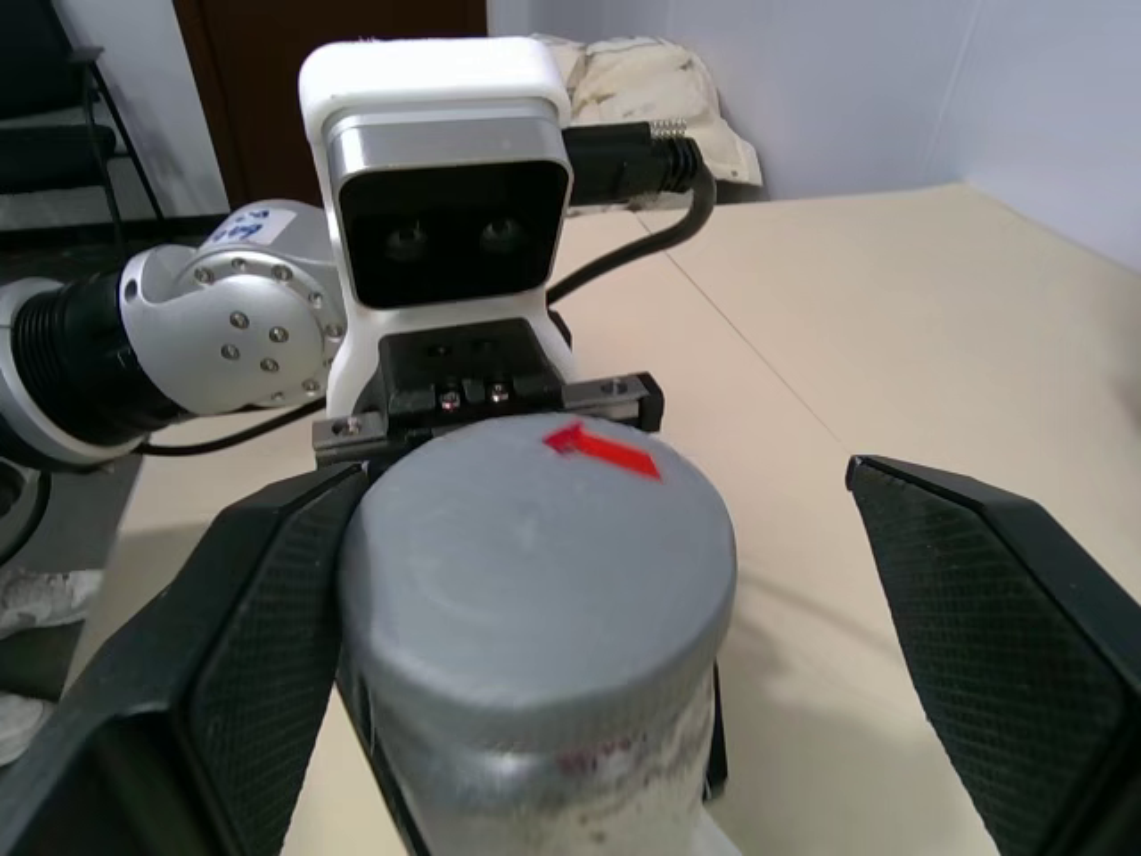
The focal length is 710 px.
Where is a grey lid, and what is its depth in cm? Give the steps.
Location: (537, 596)
Endpoints: (341, 581), (733, 581)
Size in pixels = 733 - 341 = 392 px
Physical size ≈ 4.6 cm
Distance = focal length × physical size / size in pixels = 710 × 4.6 / 392 = 8.3 cm
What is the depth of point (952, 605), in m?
0.077
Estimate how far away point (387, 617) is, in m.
0.078
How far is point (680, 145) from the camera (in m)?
0.150
